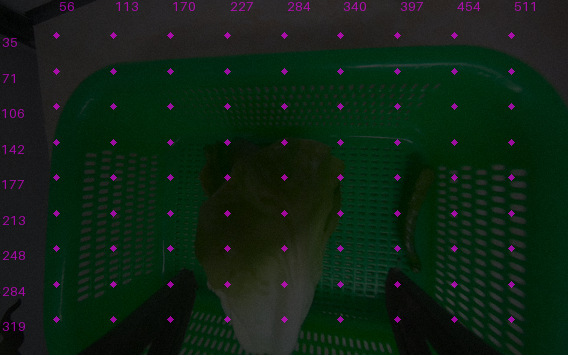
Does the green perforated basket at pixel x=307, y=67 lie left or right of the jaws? right
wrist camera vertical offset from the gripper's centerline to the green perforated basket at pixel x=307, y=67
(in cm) 8.5 up
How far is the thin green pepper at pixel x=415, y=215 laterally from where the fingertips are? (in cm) 13.0 to the right
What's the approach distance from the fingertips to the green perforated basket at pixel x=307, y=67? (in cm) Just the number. 9.3
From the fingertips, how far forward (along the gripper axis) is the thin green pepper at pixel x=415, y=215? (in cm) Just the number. 9.5
